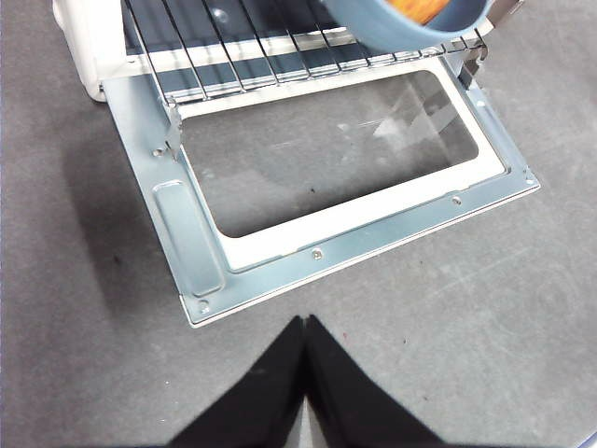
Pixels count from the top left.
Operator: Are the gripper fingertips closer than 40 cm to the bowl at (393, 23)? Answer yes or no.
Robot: Yes
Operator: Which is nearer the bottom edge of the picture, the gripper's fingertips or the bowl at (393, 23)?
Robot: The gripper's fingertips
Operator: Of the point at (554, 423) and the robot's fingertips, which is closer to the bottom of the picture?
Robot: The point at (554, 423)
